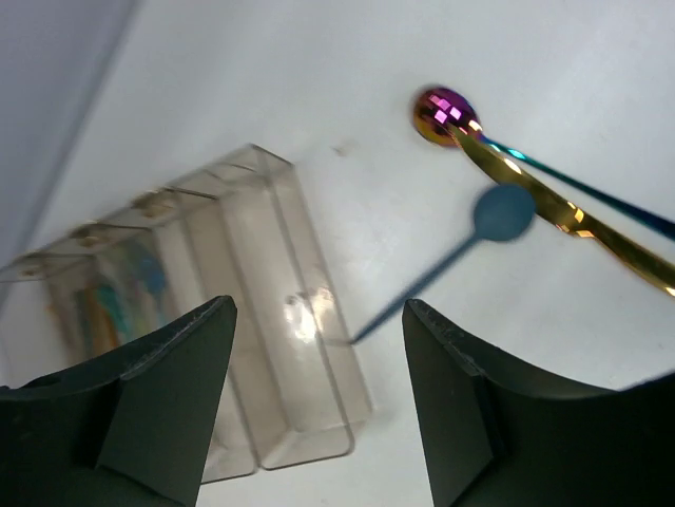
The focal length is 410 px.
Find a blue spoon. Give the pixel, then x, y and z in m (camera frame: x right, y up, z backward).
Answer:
(504,211), at (0.125, 0.035, -0.301)

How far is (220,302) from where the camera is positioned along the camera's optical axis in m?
0.14

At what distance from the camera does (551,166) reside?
11.62 inches

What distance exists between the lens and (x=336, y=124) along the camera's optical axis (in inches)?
13.71

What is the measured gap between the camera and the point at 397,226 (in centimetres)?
33.3

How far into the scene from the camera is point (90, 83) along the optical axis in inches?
16.80

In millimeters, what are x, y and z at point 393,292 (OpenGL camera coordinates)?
(49, -26, -334)

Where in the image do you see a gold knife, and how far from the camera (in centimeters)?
(548,206), 29.4 centimeters

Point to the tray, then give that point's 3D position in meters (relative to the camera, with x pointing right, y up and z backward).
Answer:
[258,254], at (-0.067, 0.006, -0.372)

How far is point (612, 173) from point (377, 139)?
0.17 meters

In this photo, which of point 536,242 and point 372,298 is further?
point 372,298

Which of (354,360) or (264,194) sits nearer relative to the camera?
(354,360)

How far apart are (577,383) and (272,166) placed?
0.33m

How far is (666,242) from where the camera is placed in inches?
10.76

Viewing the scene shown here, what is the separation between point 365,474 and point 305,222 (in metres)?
0.22

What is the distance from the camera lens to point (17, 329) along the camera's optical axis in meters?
0.48

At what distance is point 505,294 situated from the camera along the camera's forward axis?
1.007 ft

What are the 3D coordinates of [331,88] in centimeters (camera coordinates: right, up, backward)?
(-0.1, 14.6, -34.9)

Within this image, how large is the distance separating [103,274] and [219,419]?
0.20 meters

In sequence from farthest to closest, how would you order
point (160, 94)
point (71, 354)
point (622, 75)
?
1. point (71, 354)
2. point (160, 94)
3. point (622, 75)
